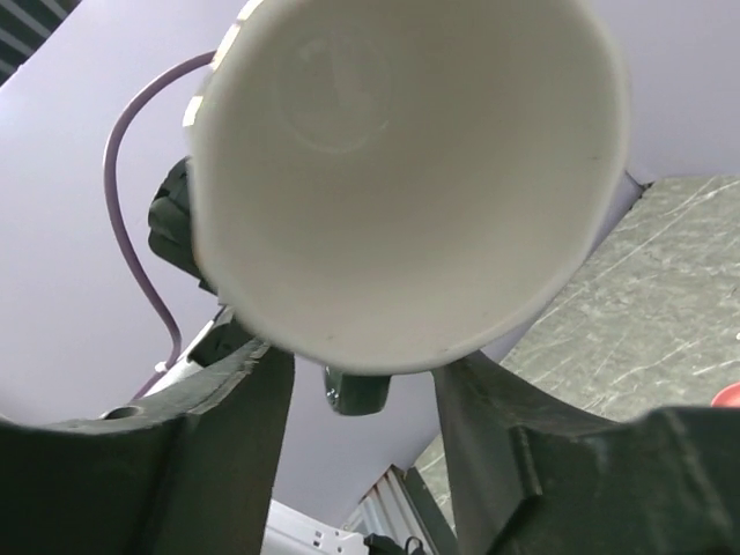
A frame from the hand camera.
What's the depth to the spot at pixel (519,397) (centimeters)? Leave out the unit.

8.4

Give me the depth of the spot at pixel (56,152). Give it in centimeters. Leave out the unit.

66.3

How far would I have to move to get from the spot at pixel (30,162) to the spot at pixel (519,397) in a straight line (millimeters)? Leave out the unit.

806

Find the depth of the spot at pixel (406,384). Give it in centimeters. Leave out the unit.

83.0

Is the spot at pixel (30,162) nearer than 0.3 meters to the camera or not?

No

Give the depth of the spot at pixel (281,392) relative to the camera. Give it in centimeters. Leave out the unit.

12.5

